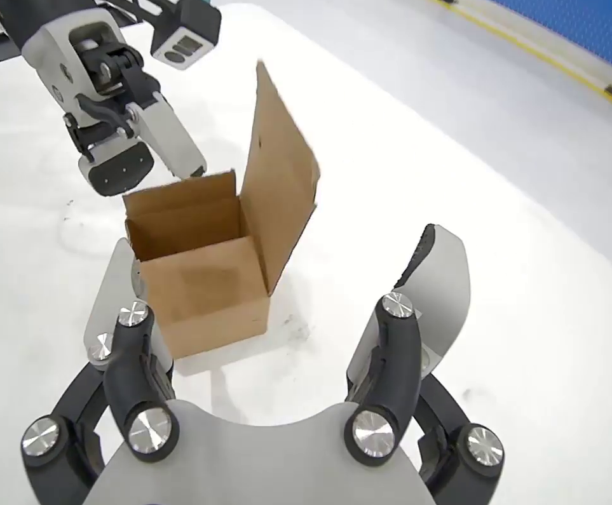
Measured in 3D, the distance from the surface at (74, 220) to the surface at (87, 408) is 27 cm.
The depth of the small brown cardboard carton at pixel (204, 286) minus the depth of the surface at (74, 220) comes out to -9 cm.
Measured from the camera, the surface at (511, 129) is 157 cm away.
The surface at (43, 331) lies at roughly 22 cm from the camera.
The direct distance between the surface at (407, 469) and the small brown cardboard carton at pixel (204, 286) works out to 15 cm.
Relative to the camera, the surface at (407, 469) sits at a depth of 6 cm.
